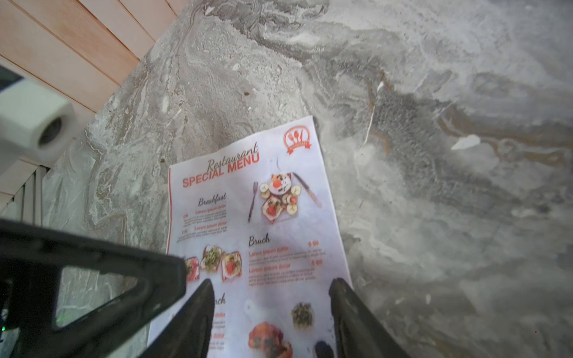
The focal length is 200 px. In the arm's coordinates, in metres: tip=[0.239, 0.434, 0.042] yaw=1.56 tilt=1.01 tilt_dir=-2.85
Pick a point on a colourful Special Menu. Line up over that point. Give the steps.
Colourful Special Menu: pixel (255, 234)
Spot straight below the gripper: (295, 290)
Error right in the picture ≈ -0.027 m
Error up in the picture ≈ 0.033 m
Picture right, in the arm's axes = (cos(yaw), sin(yaw)) = (cos(1.56), sin(1.56)) = (0.011, 1.000)
Picture up, in the arm's axes = (-sin(yaw), cos(yaw)) = (-1.000, 0.011)
Move = error right × picture right + error up × picture up = -0.027 × (0.011, 1.000) + 0.033 × (-1.000, 0.011) = (-0.033, -0.027) m
Target = tip + move = (0.239, 0.434) + (-0.033, -0.027) = (0.206, 0.407) m
Length of the move = √((-0.033)² + (-0.027)²) = 0.043 m
Lined up before moving (within 0.02 m)? 0.043 ≥ 0.02, so no
